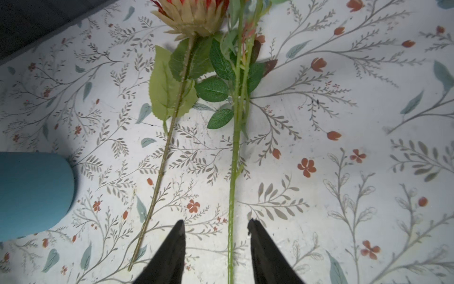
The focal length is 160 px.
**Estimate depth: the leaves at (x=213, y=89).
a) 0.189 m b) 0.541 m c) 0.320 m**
a) 0.189 m

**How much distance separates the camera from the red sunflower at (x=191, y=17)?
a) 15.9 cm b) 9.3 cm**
a) 15.9 cm

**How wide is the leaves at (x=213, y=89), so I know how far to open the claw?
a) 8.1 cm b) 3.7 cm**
b) 3.7 cm

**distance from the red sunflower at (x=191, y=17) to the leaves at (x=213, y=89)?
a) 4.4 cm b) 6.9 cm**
b) 6.9 cm

